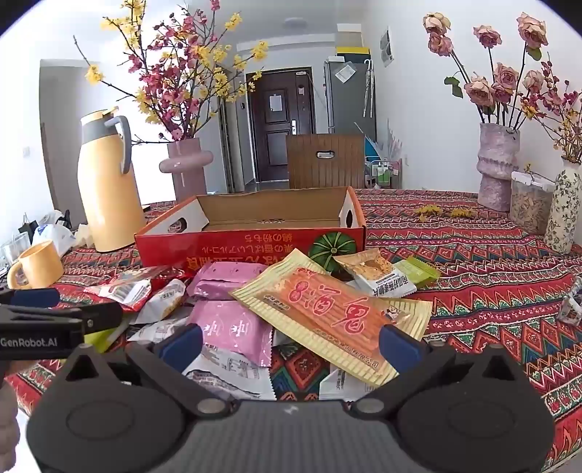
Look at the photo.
The point at (230,274) or the point at (92,213), which one's closer?
A) the point at (92,213)
B) the point at (230,274)
B
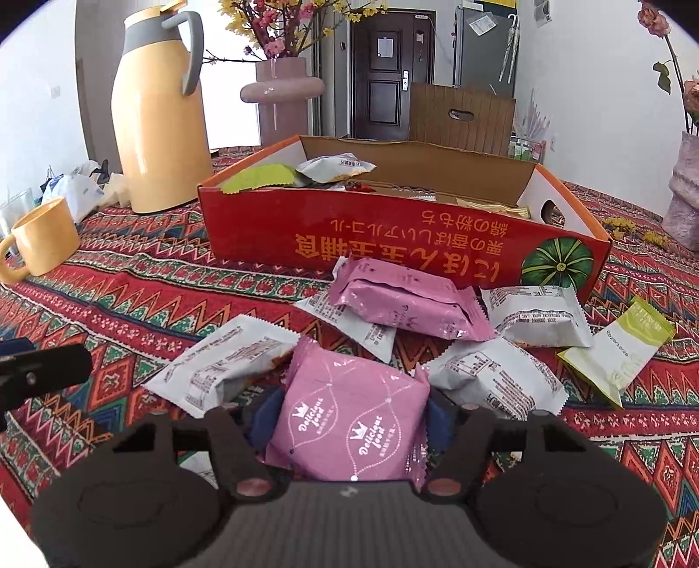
The point at (471,271) or the point at (575,95), which one's closer?
A) the point at (471,271)
B) the point at (575,95)
A
